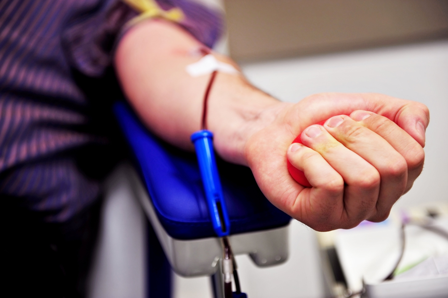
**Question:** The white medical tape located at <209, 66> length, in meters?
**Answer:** 0.049 m

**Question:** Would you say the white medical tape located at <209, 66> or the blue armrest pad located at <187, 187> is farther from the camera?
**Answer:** the white medical tape

